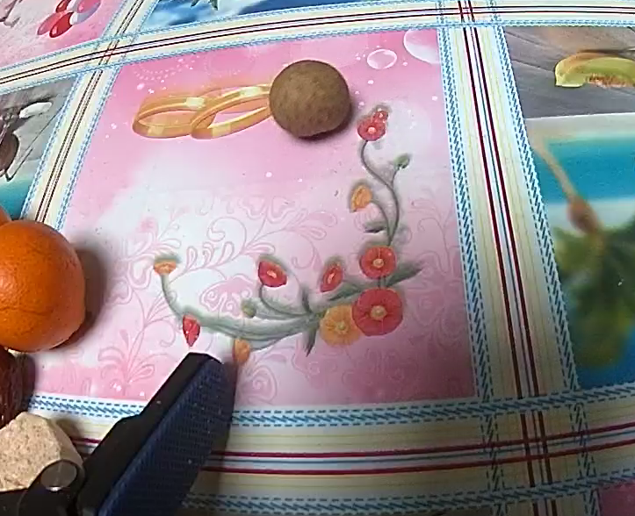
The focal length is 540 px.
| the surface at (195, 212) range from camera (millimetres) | 147 |
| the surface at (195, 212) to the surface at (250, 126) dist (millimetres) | 32 |
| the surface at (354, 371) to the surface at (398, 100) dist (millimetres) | 82 |
